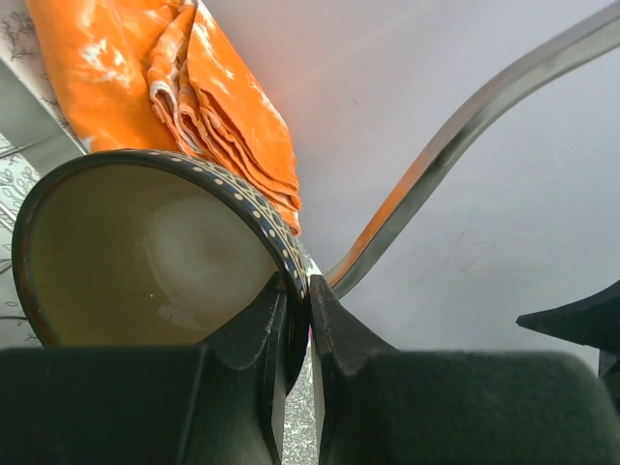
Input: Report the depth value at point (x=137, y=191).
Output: 14.7 centimeters
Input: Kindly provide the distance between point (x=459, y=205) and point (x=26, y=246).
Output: 50.9 centimeters
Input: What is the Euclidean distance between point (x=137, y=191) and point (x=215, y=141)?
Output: 19.9 centimeters
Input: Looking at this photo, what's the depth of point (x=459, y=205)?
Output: 52.9 centimeters
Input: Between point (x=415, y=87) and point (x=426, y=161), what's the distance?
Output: 36.3 centimeters
